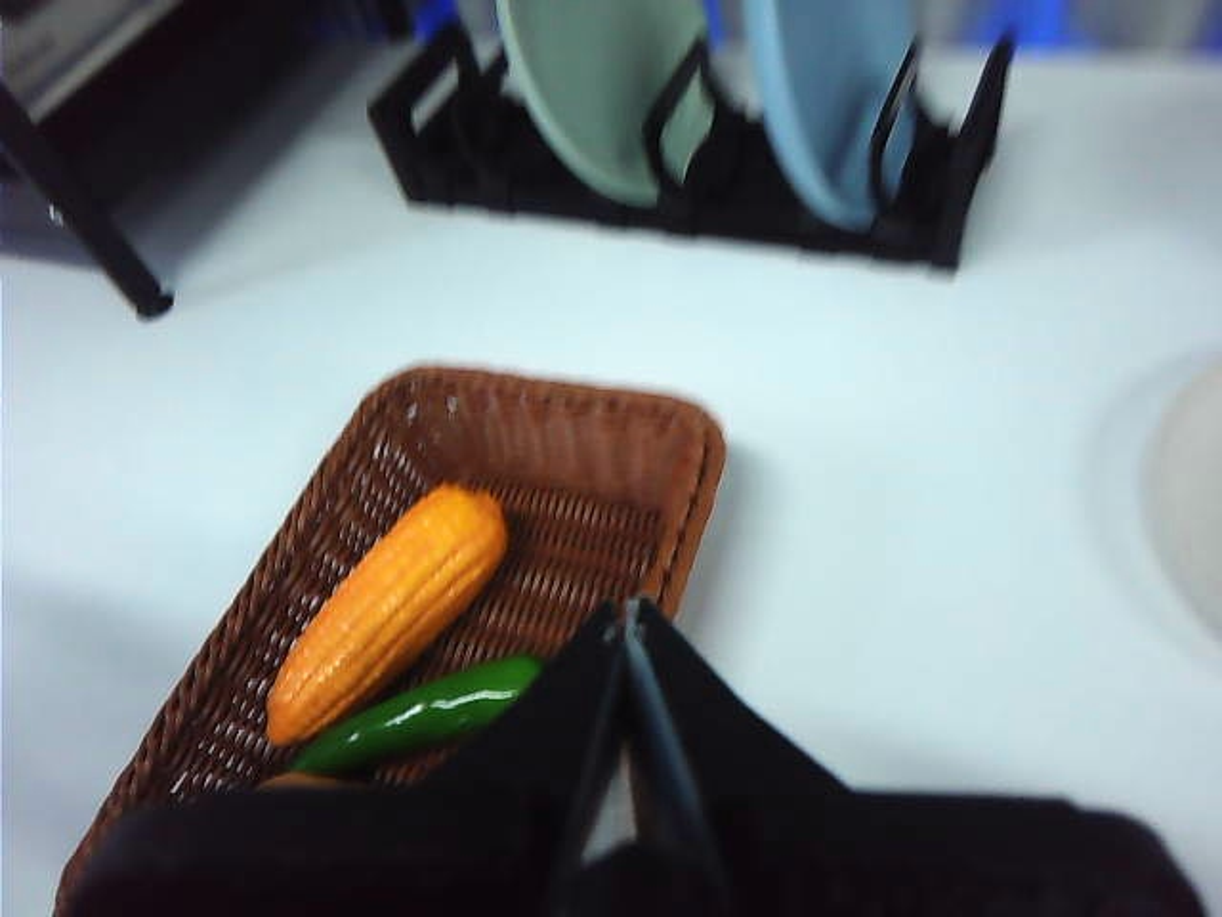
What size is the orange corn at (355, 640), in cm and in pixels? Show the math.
Real size ≈ 13.7 cm
Opposite edges: (267, 729), (495, 501)
Apparent size = √((495 − 267)² + (729 − 501)²) = 322 px
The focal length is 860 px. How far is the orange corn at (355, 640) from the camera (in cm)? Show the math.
Depth = focal length × real size ÷ apparent size = 860 × 13.7 ÷ 322 = 36.6 cm
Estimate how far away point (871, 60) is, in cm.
54.8
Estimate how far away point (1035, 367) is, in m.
0.470
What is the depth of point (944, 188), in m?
0.488
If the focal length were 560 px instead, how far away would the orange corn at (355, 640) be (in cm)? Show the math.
Depth = focal length × real size ÷ apparent size = 560 × 13.7 ÷ 322 = 23.8 cm
